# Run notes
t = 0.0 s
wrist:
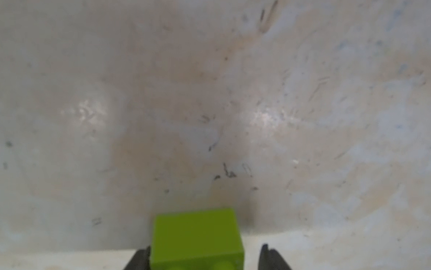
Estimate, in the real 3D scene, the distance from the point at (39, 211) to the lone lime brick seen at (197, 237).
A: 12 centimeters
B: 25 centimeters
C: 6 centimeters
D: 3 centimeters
C
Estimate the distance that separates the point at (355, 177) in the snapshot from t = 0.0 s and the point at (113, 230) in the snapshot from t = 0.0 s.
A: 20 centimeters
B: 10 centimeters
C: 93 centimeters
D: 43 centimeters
B
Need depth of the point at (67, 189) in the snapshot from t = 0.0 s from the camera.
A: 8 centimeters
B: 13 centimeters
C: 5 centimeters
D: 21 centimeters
A
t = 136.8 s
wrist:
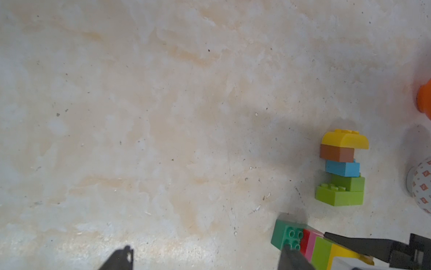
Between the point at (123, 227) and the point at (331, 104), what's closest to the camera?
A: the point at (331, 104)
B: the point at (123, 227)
B
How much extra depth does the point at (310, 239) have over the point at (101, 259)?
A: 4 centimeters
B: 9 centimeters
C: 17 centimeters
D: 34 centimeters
B
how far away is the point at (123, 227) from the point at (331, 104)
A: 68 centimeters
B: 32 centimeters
B
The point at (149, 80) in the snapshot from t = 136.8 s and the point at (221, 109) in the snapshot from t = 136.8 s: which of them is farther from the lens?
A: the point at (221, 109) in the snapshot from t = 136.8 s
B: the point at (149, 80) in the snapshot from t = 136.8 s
A
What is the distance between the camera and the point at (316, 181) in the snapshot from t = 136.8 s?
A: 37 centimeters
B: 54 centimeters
A
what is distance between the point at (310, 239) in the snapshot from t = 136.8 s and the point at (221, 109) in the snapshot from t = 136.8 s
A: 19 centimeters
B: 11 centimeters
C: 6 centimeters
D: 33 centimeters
A
